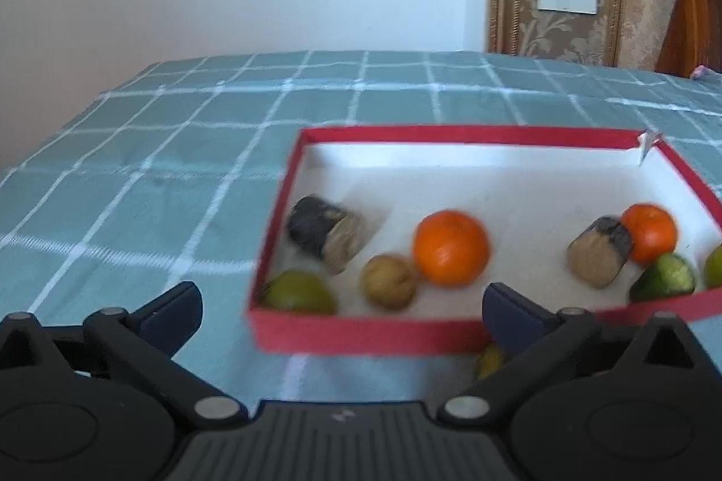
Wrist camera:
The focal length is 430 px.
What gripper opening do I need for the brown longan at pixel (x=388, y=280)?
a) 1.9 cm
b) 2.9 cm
b

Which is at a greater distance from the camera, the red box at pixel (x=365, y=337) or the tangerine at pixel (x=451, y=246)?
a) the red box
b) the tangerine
b

